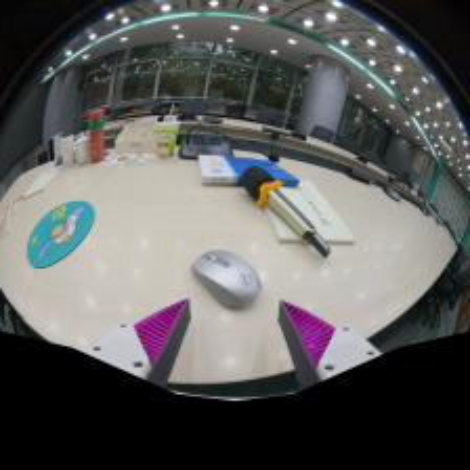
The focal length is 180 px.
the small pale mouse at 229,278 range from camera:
21.9 centimetres.
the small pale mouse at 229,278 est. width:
6.0 centimetres.
